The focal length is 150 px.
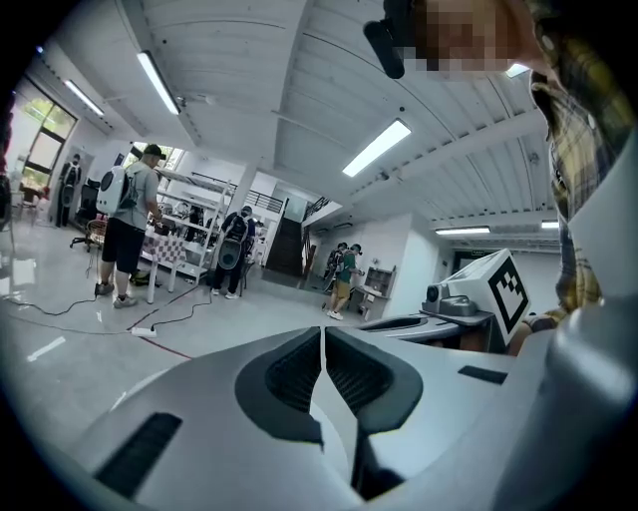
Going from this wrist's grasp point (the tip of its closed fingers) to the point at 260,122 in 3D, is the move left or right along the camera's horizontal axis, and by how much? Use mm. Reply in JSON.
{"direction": "left", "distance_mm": 958}

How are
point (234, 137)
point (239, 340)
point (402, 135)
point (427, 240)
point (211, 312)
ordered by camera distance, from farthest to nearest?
1. point (427, 240)
2. point (234, 137)
3. point (211, 312)
4. point (239, 340)
5. point (402, 135)

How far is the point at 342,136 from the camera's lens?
1.83 meters

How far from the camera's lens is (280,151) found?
252.7 centimetres

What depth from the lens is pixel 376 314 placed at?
10.126 feet

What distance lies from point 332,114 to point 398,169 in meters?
1.32

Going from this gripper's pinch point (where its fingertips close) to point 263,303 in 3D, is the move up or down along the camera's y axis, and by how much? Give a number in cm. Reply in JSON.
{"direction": "down", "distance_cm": 86.3}

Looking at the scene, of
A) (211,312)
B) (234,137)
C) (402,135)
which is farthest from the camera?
(234,137)

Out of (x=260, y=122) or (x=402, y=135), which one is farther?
(x=260, y=122)

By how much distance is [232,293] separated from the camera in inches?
90.41

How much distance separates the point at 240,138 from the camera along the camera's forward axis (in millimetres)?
2306

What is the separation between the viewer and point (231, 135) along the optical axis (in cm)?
224.0

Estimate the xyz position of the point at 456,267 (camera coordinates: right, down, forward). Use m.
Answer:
(4.021, 0.420, 3.588)

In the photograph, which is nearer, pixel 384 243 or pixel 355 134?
pixel 355 134

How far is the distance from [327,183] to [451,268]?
4.28 metres

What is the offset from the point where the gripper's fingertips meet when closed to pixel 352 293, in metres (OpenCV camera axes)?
(0.837, 1.011, 3.773)

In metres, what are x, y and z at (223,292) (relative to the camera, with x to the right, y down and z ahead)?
(-1.719, 0.696, 2.374)

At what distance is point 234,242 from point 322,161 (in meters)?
2.10

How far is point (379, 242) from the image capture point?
3.92m

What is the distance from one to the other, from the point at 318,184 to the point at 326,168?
590 mm

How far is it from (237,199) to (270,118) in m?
1.71

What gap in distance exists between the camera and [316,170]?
2.90 meters

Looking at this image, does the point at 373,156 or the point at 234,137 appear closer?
the point at 373,156

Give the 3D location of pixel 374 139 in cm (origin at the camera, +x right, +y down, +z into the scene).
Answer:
(57.3, -122.3, 133.2)

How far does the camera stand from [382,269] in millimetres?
3472

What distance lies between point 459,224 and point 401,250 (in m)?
1.45

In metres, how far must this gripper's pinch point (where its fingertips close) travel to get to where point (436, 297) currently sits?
0.13
